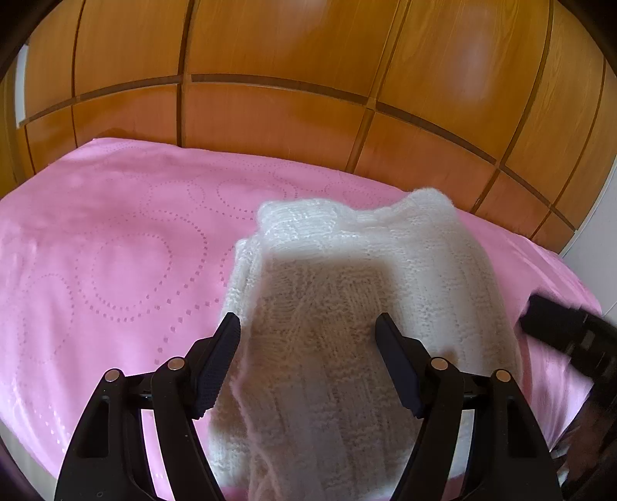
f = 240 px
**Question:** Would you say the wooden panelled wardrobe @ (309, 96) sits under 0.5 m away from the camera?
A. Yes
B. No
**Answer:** A.

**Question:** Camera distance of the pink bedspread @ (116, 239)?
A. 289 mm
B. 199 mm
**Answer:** B.

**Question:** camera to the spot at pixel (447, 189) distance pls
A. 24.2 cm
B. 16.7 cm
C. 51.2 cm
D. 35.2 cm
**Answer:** C.

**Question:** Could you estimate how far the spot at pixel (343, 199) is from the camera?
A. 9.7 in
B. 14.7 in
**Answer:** B.

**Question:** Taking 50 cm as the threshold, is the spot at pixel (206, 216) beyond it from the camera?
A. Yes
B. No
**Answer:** B.

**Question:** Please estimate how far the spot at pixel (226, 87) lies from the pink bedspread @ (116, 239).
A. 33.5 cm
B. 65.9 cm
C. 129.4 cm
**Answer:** A.

